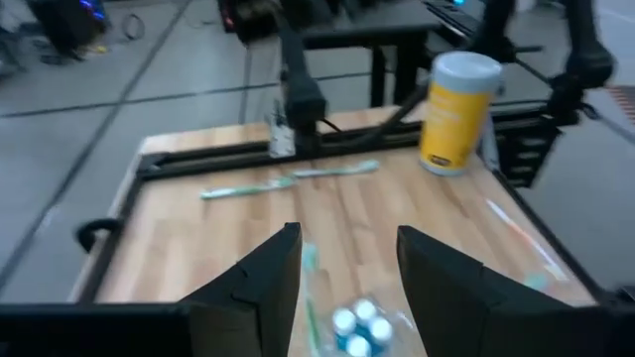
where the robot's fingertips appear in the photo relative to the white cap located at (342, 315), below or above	Above.
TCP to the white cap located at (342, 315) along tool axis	0.188 meters.
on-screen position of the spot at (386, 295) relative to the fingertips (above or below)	Below.
